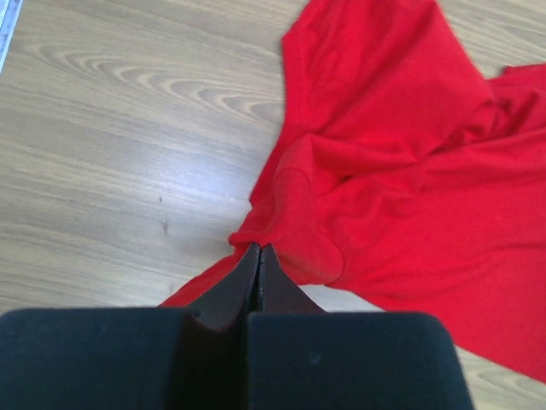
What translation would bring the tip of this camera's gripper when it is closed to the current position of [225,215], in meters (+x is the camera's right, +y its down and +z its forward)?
(-0.040, -0.013, 0.167)

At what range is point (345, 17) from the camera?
13.19 inches

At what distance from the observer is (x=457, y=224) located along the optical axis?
13.63 inches

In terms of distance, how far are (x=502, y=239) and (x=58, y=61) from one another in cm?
47.2

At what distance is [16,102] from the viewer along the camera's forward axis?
11.52 inches

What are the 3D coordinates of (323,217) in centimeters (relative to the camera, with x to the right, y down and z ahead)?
(4.7, 0.8, 32.3)

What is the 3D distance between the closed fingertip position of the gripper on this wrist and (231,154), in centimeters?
18.7

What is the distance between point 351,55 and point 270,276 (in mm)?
300

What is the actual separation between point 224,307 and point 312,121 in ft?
0.90

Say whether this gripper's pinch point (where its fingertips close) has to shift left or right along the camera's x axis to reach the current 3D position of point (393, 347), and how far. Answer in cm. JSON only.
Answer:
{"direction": "right", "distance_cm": 1.8}

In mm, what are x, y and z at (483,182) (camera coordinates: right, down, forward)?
(219, -28, 348)

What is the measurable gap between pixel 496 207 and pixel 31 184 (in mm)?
456

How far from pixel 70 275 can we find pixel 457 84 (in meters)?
0.39

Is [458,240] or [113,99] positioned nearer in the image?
[113,99]

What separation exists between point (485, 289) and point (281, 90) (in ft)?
0.98

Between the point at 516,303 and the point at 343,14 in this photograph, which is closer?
the point at 343,14

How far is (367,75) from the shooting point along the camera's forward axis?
33.1cm

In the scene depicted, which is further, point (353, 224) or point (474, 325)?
point (474, 325)

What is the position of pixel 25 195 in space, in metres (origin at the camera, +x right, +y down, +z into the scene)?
(-0.221, -0.012, 0.291)

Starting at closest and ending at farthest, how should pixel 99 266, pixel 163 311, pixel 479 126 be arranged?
pixel 163 311 < pixel 99 266 < pixel 479 126

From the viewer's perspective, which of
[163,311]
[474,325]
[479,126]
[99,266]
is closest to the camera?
[163,311]

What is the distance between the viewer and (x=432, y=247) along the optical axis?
1.125 ft

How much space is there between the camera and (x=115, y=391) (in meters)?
0.03

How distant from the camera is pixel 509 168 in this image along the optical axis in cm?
34.1

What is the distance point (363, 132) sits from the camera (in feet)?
1.07

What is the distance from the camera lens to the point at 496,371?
0.35 metres

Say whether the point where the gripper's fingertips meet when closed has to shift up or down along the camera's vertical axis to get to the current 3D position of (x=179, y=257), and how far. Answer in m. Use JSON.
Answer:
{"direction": "down", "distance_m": 0.026}
